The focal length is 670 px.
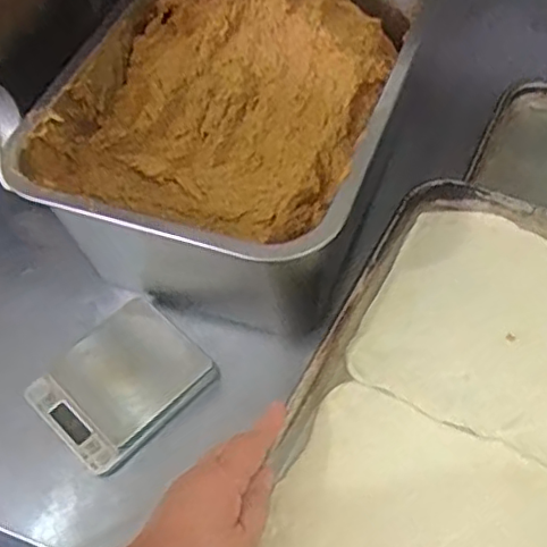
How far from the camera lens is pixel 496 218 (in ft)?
1.816

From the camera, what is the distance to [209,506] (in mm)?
382

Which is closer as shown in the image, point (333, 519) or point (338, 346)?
point (333, 519)

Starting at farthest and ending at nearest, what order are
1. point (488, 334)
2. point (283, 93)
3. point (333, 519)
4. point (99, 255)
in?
point (283, 93), point (99, 255), point (488, 334), point (333, 519)

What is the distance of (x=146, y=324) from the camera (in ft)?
1.857

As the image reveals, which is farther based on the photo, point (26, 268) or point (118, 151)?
point (26, 268)

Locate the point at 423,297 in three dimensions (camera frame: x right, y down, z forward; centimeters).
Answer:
(11.8, 1.9, 51.8)

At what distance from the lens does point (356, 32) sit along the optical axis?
2.013 feet

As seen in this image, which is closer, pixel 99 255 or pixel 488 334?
pixel 488 334

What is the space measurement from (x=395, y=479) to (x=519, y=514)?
0.082 meters

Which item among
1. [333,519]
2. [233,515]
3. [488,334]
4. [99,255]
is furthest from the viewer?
[99,255]

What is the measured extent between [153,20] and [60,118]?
0.156 meters

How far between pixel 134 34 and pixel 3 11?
10.5cm

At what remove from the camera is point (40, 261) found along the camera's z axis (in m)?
0.637

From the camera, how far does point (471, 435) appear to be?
1.481 feet

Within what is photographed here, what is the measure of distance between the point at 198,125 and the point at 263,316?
0.610 feet

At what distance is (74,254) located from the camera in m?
0.605

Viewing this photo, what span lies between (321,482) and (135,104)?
36.3cm

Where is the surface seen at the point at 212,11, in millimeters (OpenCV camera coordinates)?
(-55, -241, 636)

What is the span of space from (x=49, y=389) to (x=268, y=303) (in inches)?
7.44

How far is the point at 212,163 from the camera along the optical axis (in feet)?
1.991

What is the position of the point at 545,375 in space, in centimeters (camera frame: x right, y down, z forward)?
(19.7, 7.4, 47.3)

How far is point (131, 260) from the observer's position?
552 millimetres
